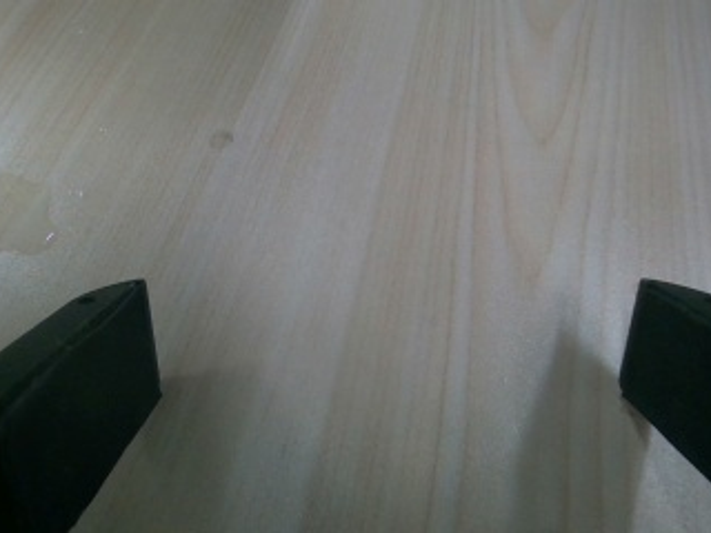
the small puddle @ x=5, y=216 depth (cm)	11.0
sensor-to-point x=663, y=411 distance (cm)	7.7
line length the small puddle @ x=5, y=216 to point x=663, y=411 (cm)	14.0
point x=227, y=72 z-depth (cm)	13.4
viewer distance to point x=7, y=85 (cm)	12.9
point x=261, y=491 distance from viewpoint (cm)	8.6
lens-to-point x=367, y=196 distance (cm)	11.6
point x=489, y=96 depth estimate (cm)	13.3
